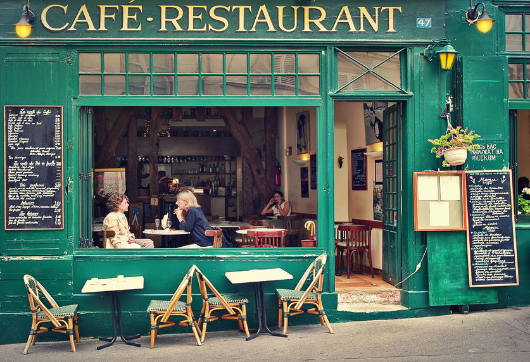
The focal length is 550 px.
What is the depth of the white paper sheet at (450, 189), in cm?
695.3
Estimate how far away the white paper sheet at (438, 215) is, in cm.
693.4
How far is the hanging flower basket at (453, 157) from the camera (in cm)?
660.9
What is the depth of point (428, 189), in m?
6.938
